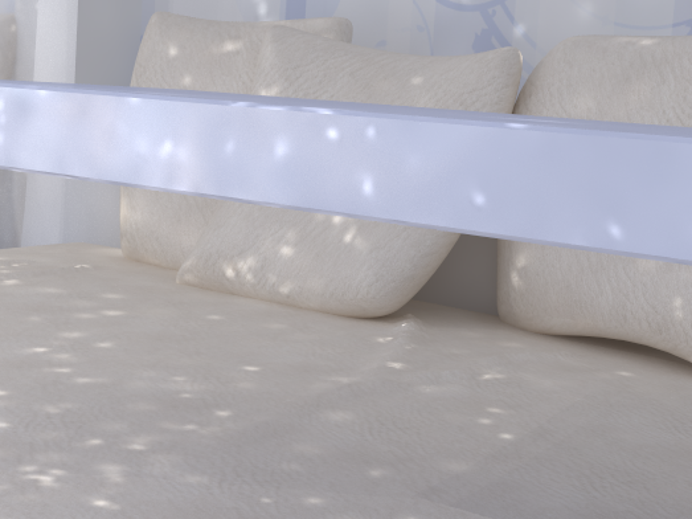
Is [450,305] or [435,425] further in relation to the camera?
[450,305]

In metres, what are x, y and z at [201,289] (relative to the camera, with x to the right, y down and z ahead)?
(-0.25, 0.05, 2.04)

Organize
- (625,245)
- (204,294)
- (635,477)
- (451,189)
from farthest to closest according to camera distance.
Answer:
(204,294) → (635,477) → (451,189) → (625,245)

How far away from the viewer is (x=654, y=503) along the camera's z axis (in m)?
1.09

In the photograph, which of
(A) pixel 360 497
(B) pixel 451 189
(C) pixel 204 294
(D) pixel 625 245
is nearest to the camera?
(D) pixel 625 245

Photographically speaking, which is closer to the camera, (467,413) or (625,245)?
(625,245)

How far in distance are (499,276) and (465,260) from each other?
6.7 inches

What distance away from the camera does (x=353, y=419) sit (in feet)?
4.26

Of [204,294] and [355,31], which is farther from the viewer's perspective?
[355,31]

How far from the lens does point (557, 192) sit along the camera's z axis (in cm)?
65

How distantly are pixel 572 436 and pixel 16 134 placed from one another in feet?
2.28

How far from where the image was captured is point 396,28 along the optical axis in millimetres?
2328

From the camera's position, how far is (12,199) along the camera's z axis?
253cm

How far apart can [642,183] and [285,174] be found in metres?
0.23

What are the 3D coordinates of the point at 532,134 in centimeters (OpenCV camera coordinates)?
(10, -7, 65)

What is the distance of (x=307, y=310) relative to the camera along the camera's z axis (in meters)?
1.90

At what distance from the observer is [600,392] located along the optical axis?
1.46 metres

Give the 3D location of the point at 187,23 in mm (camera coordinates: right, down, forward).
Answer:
(-320, -477, 2349)

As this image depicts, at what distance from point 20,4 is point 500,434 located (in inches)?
65.3

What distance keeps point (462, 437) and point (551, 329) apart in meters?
0.59

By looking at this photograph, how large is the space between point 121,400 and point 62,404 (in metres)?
0.06

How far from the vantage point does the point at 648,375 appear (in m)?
1.58

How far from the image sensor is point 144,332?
5.48ft
